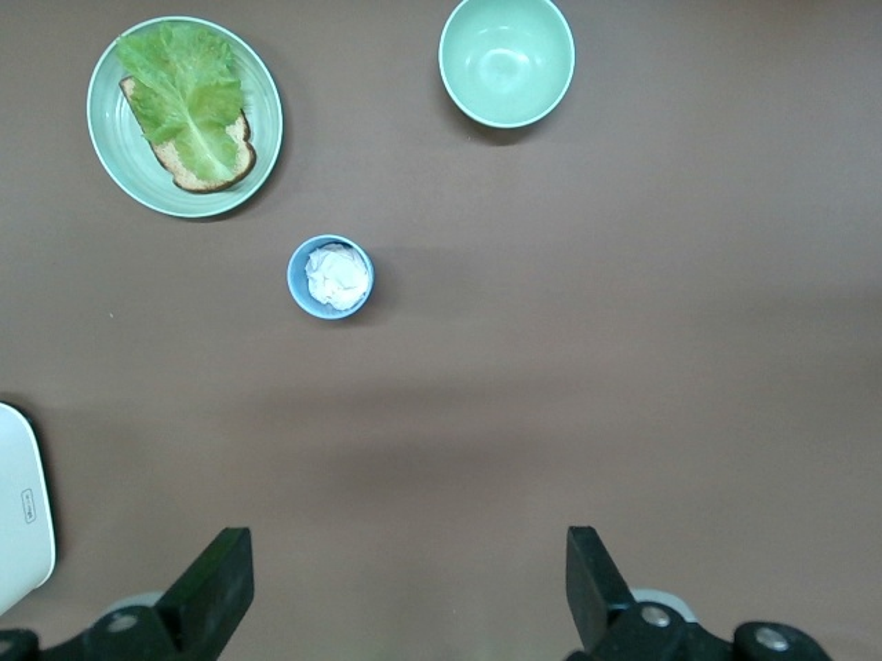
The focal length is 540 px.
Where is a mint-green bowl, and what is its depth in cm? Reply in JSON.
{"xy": [506, 51], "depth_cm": 56.0}
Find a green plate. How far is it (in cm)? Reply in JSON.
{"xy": [124, 152], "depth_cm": 56.0}
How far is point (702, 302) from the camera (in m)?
0.617
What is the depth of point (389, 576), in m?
0.655
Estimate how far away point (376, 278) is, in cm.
60.3
